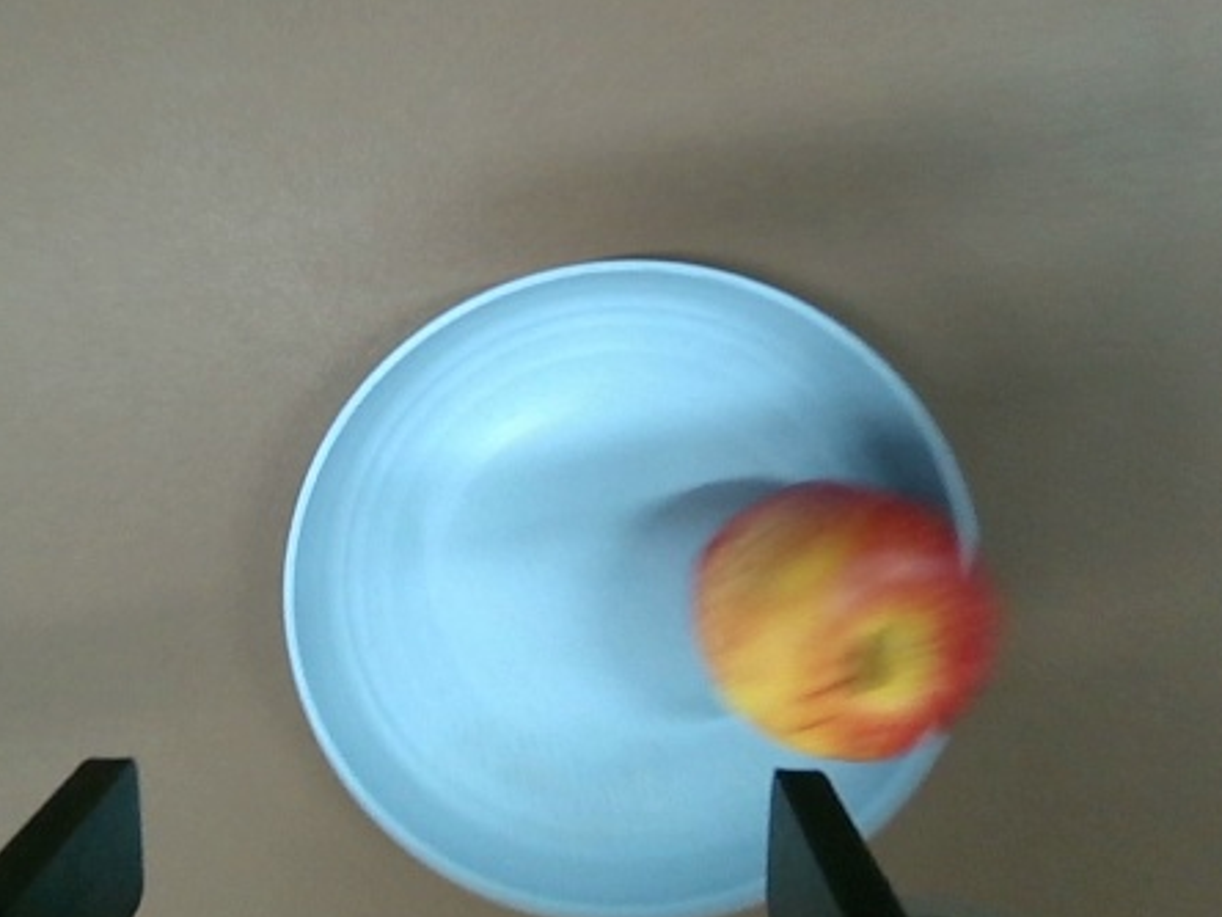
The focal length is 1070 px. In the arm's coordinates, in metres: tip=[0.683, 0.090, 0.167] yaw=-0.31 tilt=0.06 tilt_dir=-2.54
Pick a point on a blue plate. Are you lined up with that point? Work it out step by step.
Blue plate: at (518, 491)
Where the gripper would land: (509, 558)
Offset right in the image ≈ 0.003 m
Offset up in the image ≈ 0.021 m
Image right, in the arm's axes = (cos(yaw), sin(yaw)) = (cos(-0.31), sin(-0.31)) = (0.952, -0.305)
Image up, in the arm's axes = (-sin(yaw), cos(yaw)) = (0.305, 0.952)
Move = offset right × image right + offset up × image up = 0.003 × (0.952, -0.305) + 0.021 × (0.305, 0.952) = (0.009, 0.019) m
Goal = tip + move = (0.683, 0.090) + (0.009, 0.019) = (0.692, 0.109) m
Distance to move = √(0.009² + 0.019²) = 0.021 m
Lined up (within 0.02 m)? 0.021 ≥ 0.02, so no
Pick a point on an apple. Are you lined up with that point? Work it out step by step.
Apple: at (840, 607)
Where the gripper would land: (509, 558)
Offset right in the image ≈ 0.084 m
Offset up in the image ≈ 0.003 m
Image right, in the arm's axes = (cos(yaw), sin(yaw)) = (cos(-0.31), sin(-0.31)) = (0.952, -0.305)
Image up, in the arm's axes = (-sin(yaw), cos(yaw)) = (0.305, 0.952)
Move = offset right × image right + offset up × image up = 0.084 × (0.952, -0.305) + 0.003 × (0.305, 0.952) = (0.081, -0.023) m
Goal = tip + move = (0.683, 0.090) + (0.081, -0.023) = (0.764, 0.067) m
Distance to move = √(0.081² + (-0.023)²) = 0.084 m
Lined up (within 0.02 m)? 0.084 ≥ 0.02, so no
